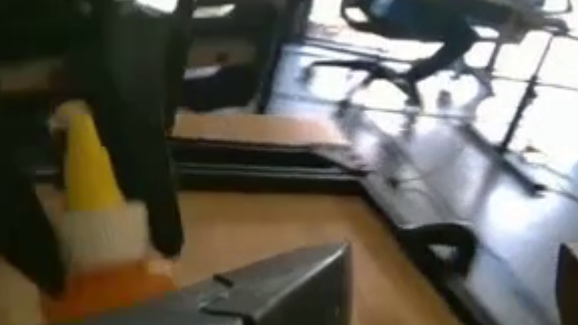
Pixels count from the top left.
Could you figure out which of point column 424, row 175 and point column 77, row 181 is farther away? Point column 424, row 175
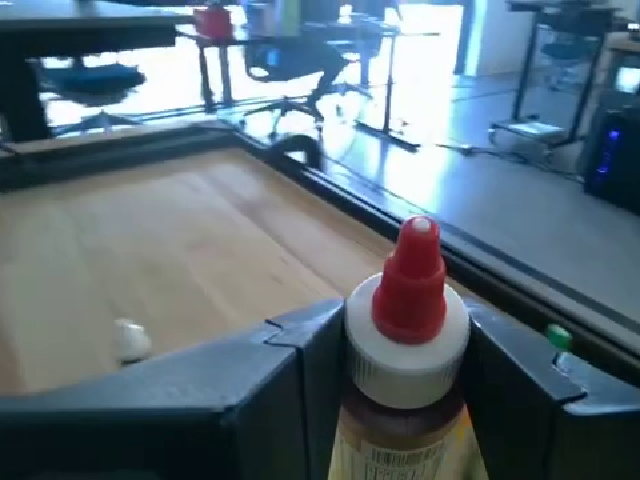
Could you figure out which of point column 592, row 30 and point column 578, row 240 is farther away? Point column 592, row 30
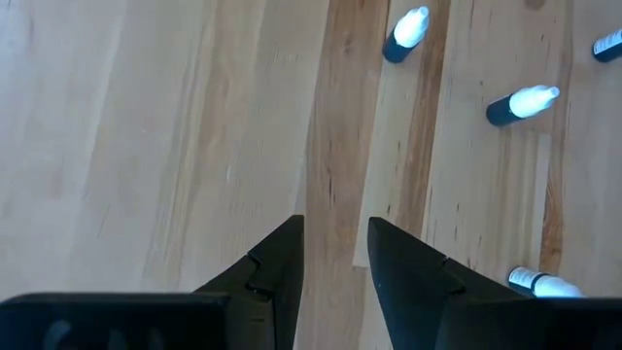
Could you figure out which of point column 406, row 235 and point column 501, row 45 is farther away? Point column 501, row 45
